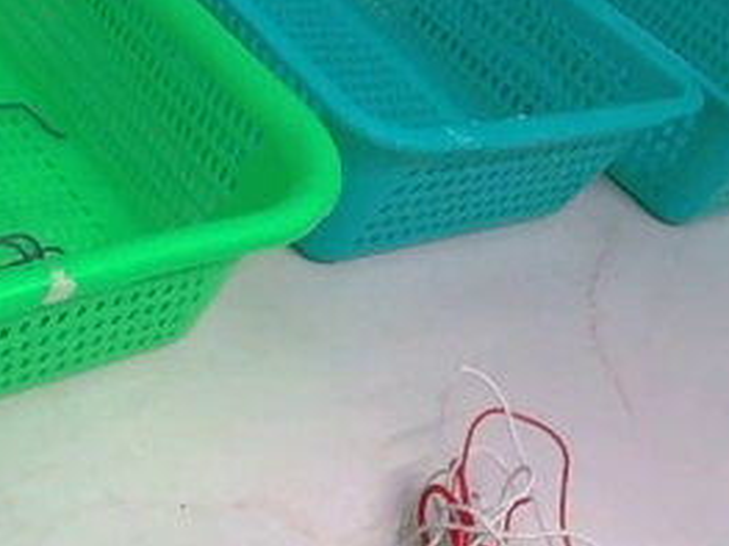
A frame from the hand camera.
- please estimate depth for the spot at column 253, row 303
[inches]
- about 19.6 inches
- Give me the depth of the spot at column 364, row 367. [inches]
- about 19.4 inches
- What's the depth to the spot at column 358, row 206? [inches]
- about 19.6 inches
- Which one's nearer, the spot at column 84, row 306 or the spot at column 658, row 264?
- the spot at column 84, row 306
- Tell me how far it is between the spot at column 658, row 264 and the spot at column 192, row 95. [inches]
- about 12.4 inches
